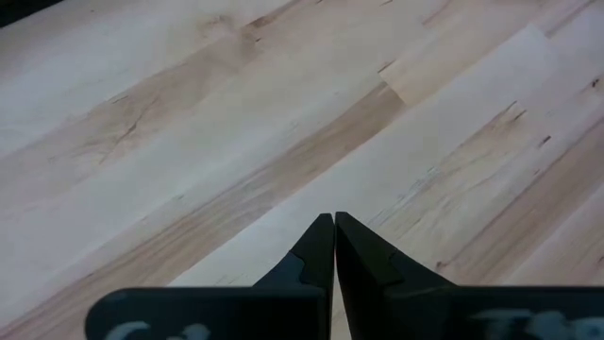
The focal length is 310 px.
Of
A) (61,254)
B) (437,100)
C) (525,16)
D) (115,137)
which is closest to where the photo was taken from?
(61,254)

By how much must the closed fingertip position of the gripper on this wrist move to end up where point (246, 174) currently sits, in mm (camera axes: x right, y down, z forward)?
(-50, -18, 99)

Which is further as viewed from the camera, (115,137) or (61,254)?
(115,137)

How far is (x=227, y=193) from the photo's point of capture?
0.20m

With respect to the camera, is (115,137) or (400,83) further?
(400,83)

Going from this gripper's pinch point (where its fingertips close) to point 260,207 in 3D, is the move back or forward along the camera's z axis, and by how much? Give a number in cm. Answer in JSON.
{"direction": "forward", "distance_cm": 9.4}

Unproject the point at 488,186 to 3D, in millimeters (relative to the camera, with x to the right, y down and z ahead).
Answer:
(133, 10, 220)

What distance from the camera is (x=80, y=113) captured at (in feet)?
0.69

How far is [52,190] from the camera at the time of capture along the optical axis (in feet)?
0.64

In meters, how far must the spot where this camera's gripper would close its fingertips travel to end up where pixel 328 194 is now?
0.10

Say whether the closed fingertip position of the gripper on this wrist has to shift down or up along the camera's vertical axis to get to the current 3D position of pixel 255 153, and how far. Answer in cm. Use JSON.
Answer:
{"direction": "up", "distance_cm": 3.3}

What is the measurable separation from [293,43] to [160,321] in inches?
9.30

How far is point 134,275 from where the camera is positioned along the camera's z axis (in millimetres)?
186

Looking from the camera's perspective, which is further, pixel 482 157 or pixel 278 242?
pixel 482 157

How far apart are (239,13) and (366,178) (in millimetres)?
165

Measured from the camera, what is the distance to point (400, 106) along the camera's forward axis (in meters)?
0.23

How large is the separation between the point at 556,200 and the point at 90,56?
358 mm

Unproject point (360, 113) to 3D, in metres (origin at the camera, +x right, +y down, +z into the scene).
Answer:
(0.041, -0.044, 0.228)

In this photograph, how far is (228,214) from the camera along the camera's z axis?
200mm

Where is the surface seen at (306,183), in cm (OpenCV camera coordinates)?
(0.1, 0.7, 21.0)

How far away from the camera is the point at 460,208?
0.21 meters

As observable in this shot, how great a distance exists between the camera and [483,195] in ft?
0.71

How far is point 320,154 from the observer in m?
0.22

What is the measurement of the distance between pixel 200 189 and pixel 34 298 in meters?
0.11

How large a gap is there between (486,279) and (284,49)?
21.8 cm

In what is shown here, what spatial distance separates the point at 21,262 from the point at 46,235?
0.02 m

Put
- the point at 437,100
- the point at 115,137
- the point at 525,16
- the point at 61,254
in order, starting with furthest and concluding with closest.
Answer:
the point at 525,16
the point at 437,100
the point at 115,137
the point at 61,254
